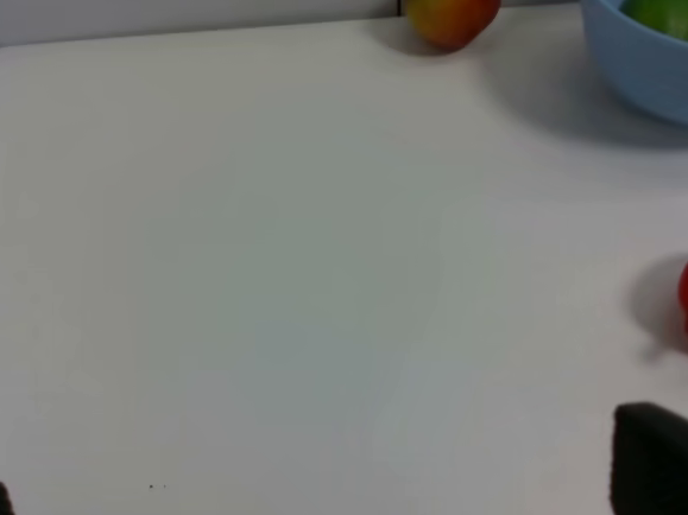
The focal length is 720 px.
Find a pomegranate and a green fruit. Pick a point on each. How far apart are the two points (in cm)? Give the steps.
Pomegranate: at (453, 13), depth ≈ 55.1 cm
Green fruit: at (668, 11), depth ≈ 49.0 cm
Difference in the image plane ≈ 13.6 cm
Depth difference = 55.1 − 49.0 = 6.1 cm
Total distance = √(difference in the image plane² + depth difference²) = √(13.6² + 6.1²) = 14.9 cm
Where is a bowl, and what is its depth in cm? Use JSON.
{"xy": [654, 56], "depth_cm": 45.5}
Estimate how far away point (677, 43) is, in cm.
43.8
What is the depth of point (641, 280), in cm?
42.4
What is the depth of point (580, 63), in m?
0.57
